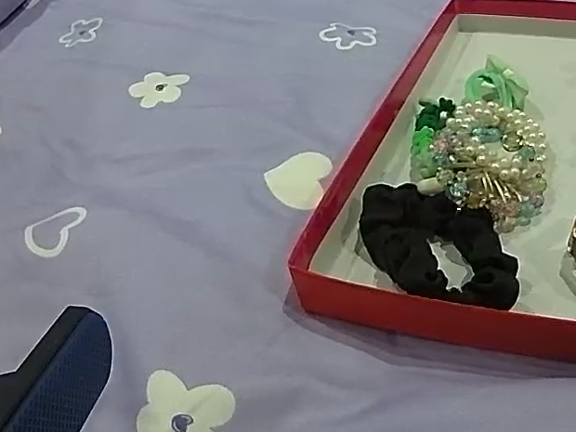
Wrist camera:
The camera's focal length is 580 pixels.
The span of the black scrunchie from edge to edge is 2.8 in.
